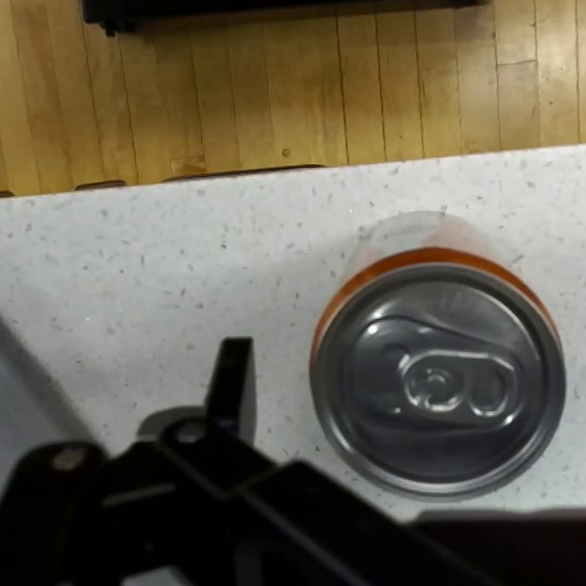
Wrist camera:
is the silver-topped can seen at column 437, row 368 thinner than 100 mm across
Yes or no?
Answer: yes
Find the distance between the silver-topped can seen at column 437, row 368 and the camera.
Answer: Looks like 14.7 cm.
